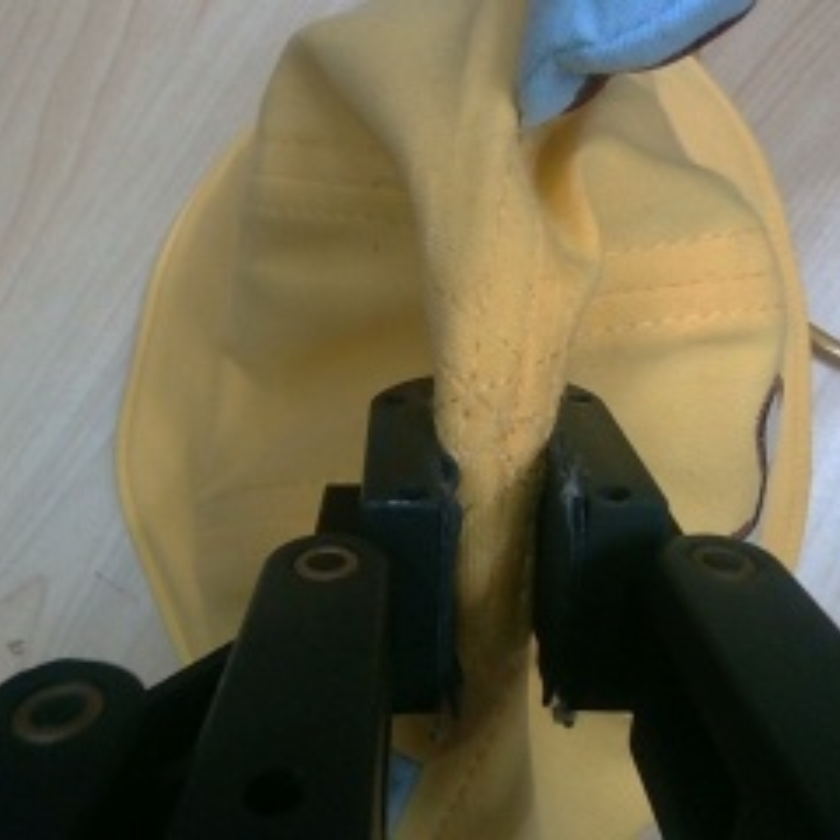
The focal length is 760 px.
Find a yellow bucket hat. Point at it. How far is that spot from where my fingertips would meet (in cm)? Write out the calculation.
Where the fingertips would meet: at (474, 471), depth ~ 11.4 cm
Yellow bucket hat: at (509, 271), depth ~ 9.0 cm
Forward = object depth - fingertip depth = 9.0 - 11.4 = -2.4 cm
Right of the fingertips ~ 0.2 cm
Down from the fingertips ~ -2.5 cm
Total distance = sqrt(forward**2 + right**2 + down**2) = sqrt((-2.4)**2 + 0.2**2 + (-2.5)**2) = 3.5 cm
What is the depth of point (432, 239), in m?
0.09
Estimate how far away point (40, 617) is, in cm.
21.6
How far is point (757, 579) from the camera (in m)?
0.07
